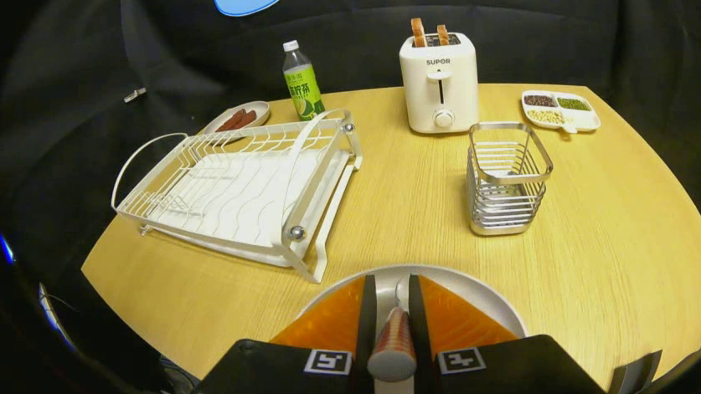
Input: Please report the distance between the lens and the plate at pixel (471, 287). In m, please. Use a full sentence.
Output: The range from the camera to the plate at pixel (471, 287) is 0.219 metres.
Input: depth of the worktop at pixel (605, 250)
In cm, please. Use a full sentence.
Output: The worktop at pixel (605, 250) appears at a camera distance of 19.3 centimetres.
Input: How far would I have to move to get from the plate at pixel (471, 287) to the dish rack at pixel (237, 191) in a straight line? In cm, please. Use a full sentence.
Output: The vector from the plate at pixel (471, 287) to the dish rack at pixel (237, 191) has a length of 37.4 centimetres.
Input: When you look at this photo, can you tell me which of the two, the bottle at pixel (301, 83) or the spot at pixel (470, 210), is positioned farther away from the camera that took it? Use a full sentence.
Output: Of the bottle at pixel (301, 83) and the spot at pixel (470, 210), the one with the larger depth is the bottle at pixel (301, 83).
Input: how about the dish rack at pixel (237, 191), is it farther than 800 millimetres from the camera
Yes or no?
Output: No.
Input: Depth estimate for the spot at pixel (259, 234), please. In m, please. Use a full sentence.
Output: In this image, the depth of the spot at pixel (259, 234) is roughly 0.345 metres.
